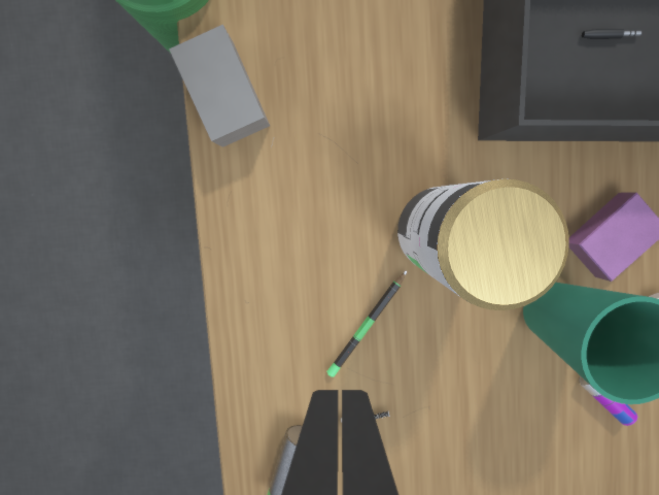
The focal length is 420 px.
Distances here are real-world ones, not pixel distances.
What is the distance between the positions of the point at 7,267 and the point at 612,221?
4.637 ft

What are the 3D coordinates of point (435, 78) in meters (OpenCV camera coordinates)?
(0.079, -0.126, 0.314)

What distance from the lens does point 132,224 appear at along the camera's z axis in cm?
116.7

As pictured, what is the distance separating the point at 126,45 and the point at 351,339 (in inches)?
44.86

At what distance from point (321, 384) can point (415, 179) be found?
0.179 metres

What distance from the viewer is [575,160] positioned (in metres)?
0.322

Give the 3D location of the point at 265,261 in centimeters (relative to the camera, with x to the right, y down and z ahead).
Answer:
(-5.0, 1.1, 32.7)

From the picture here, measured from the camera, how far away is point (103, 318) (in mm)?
1196

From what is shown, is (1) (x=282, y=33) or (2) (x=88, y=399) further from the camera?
(2) (x=88, y=399)

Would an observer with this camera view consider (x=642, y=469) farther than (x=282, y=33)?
Yes

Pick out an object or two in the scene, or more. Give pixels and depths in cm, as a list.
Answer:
- block [219,87]: 28.1 cm
- bin [568,71]: 31.1 cm
- can [487,240]: 20.5 cm
- battery [615,408]: 33.0 cm
- cup [611,342]: 29.5 cm
- plug [609,33]: 30.2 cm

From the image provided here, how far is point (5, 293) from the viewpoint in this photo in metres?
1.184

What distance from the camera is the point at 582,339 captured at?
0.243 metres

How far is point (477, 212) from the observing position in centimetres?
20.3

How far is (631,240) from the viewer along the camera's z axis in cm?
30.9

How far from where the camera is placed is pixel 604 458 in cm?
35.0

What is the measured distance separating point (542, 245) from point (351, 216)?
0.490 feet

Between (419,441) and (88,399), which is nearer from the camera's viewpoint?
(419,441)
